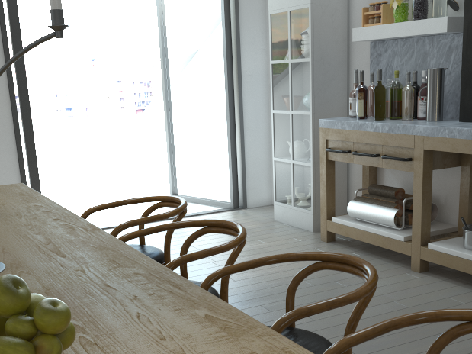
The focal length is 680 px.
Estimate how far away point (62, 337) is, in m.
1.147
